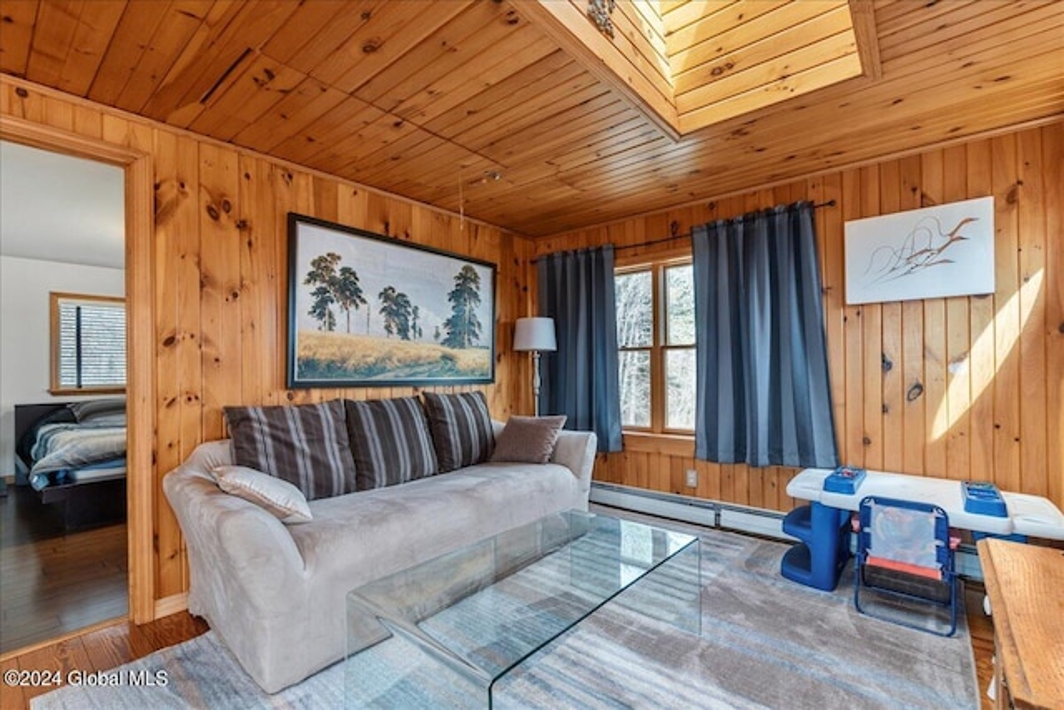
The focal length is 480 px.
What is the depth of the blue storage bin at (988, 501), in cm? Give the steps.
Edges: (963, 503), (1006, 503)
True size ≈ 18.9 cm
Size in pixels = 1006 - 963 = 43 px
Distance from the camera = focal length * true size / size in pixels = 480 * 18.9 / 43 = 211.0 cm
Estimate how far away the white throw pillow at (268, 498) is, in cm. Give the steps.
Edges: (213, 467), (313, 518)
True size ≈ 43.3 cm
Size in pixels = sqrt((313 - 213)^2 + (518 - 467)^2) = 112 px
Distance from the camera = focal length * true size / size in pixels = 480 * 43.3 / 112 = 185.6 cm
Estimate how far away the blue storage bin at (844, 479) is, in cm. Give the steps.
Edges: (824, 480), (863, 480)
True size ≈ 19.3 cm
Size in pixels = 863 - 824 = 39 px
Distance from the camera = focal length * true size / size in pixels = 480 * 19.3 / 39 = 237.5 cm
